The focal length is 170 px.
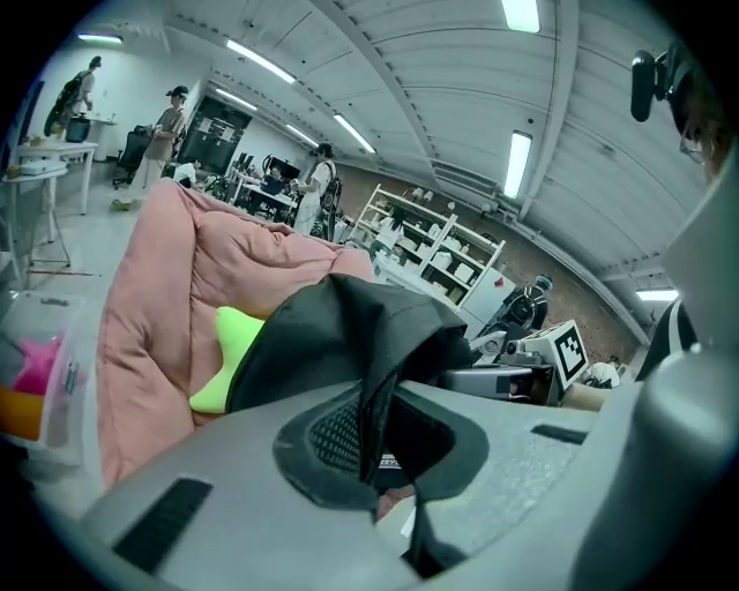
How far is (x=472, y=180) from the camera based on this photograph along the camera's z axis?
2588 millimetres

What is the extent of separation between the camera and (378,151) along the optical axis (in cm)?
367.7

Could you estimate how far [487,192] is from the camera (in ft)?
8.424

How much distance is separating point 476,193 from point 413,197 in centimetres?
132.6

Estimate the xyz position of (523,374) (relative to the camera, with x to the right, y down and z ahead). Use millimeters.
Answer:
(167, 88, 145)

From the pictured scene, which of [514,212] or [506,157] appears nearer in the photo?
[506,157]

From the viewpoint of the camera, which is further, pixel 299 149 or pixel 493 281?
pixel 299 149

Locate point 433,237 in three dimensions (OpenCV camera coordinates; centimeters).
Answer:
(124.1, -114.7, 327.0)

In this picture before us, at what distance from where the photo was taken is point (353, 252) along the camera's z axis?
1.940 feet

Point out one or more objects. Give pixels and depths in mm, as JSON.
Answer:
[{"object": "cushion", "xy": [232, 345], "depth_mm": 293}]

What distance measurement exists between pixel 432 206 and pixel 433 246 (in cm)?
96.0

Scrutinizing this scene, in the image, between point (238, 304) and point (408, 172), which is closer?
point (238, 304)

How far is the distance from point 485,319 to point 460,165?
2942mm

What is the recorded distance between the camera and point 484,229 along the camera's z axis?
3045mm

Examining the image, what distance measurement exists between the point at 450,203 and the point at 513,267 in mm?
1768

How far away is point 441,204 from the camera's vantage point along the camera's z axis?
3.311m

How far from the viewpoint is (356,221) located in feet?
14.237

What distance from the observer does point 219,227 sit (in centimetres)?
29.9
